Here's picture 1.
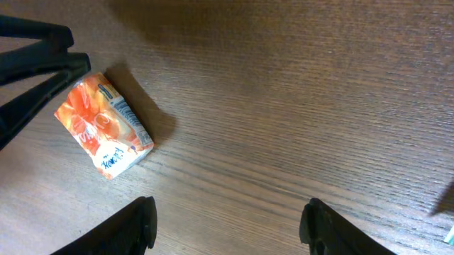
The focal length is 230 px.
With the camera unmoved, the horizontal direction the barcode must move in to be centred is right.
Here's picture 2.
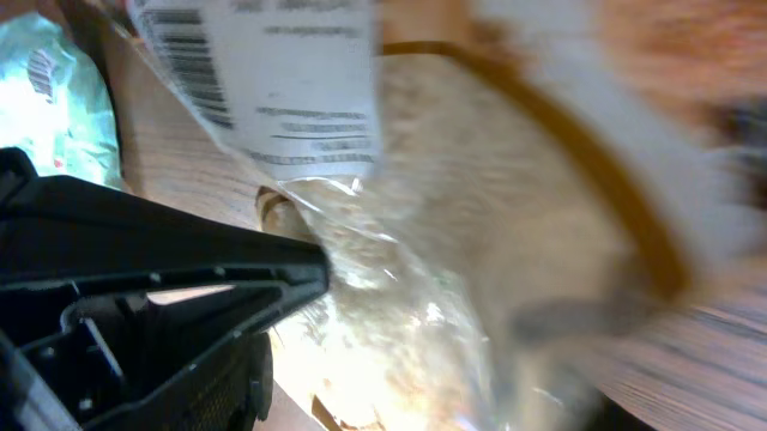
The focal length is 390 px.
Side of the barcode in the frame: left.
